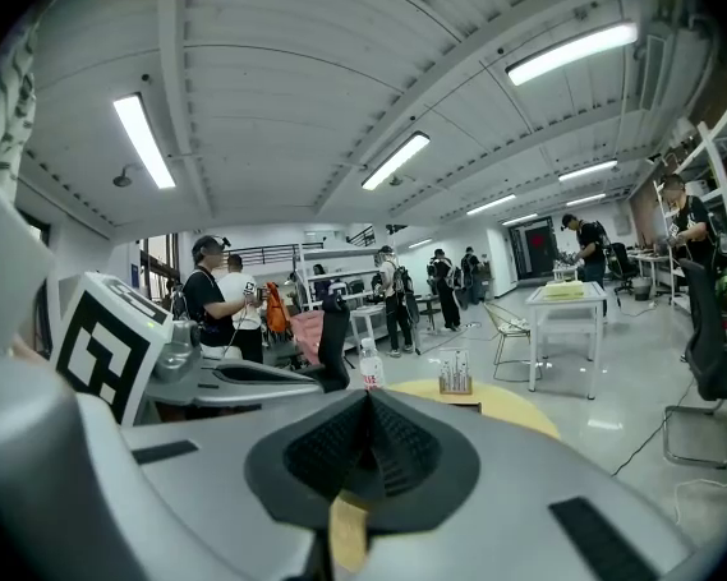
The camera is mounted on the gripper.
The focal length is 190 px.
Input: depth of the spot at [452, 307]
In metres, please.
Output: Approximately 3.3m.
Input: Please tell me the depth of the spot at [472, 153] as seen from the camera. In metres, please.
Output: Looks like 2.4m.
Input: Can you measure the spot at [343, 310] to the spot at [205, 208]? In metres, please.
Output: It comes to 2.7m.
Input: Estimate how far the spot at [452, 307] lies from the spot at [422, 328] in the physical scene. In metres, please.
Output: ~0.8m
Input: Distance from camera to the spot at [422, 328]: does it exceed 2.5m? True or false?
Output: True
